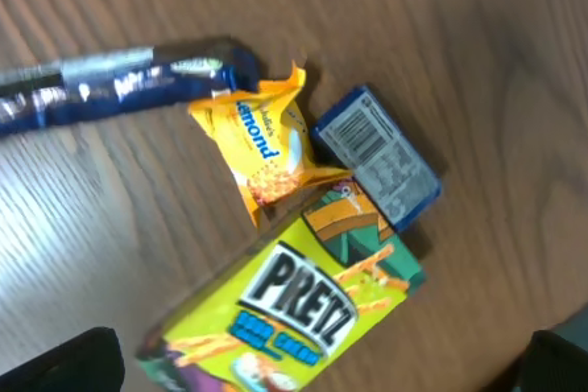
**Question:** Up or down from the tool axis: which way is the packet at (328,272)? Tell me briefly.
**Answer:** Move the gripper down.

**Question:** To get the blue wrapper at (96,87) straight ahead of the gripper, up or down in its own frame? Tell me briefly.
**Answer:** Go up.

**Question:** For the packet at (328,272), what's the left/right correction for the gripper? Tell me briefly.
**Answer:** Approximately 0.6 cm to the right.

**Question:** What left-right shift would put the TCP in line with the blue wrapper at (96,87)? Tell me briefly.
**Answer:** Roughly 10.4 cm to the left.

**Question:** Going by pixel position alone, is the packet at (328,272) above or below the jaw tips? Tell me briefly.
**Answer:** The packet at (328,272) appears above the jaw tips in the picture.

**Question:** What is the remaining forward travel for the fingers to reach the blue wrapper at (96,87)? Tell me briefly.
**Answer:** That'd be 13.2 cm.

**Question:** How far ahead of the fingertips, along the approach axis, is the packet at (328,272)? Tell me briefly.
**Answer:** About 12.4 cm.

